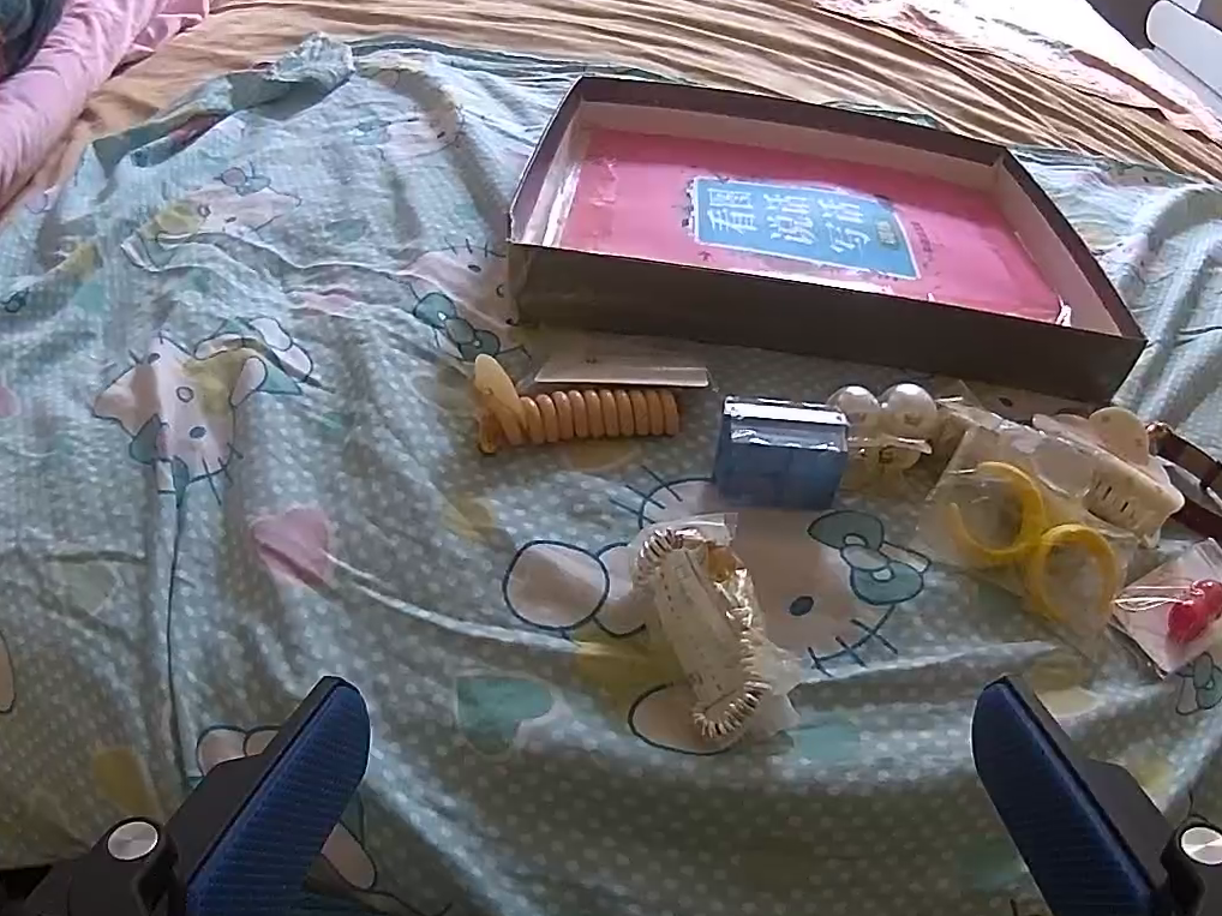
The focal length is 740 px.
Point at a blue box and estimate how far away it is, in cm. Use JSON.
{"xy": [784, 454], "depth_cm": 24.1}
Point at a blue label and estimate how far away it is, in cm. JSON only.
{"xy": [797, 221], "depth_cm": 38.3}
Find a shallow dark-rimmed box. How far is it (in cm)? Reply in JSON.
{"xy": [670, 210], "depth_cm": 37.8}
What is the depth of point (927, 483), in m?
0.271
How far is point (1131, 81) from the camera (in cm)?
79.0
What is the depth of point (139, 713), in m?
0.188
